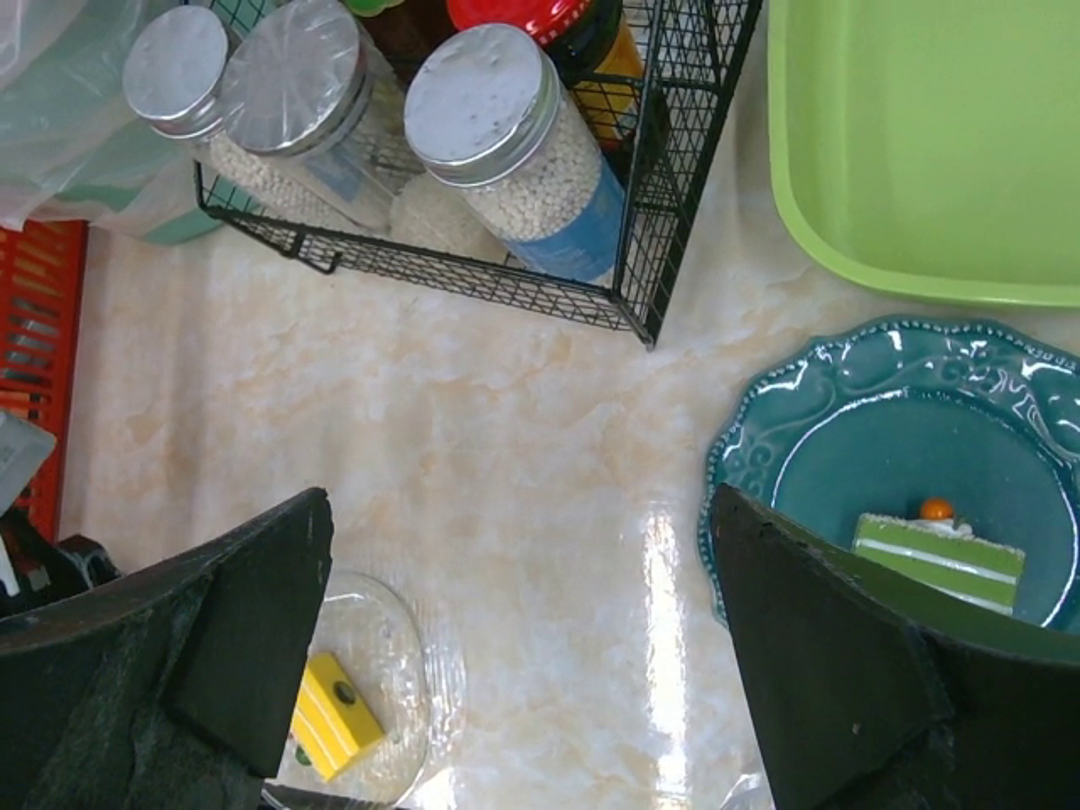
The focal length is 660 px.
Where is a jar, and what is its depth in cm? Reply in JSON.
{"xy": [493, 122], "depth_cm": 22.5}
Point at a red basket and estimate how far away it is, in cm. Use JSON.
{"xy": [43, 257], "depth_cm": 54.0}
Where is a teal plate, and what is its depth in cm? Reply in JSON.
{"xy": [898, 412], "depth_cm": 32.7}
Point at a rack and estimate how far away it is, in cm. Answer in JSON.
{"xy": [658, 220], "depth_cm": 36.1}
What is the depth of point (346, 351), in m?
0.464
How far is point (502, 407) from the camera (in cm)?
41.5
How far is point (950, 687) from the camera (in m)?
0.064
